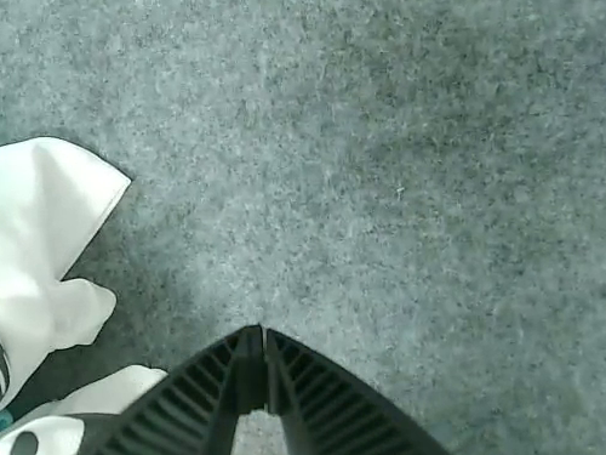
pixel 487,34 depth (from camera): 0.237 m
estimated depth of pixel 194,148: 0.247 m
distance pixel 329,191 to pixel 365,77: 0.051 m
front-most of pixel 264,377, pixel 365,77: Pixel 264,377
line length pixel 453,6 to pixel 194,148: 0.127 m
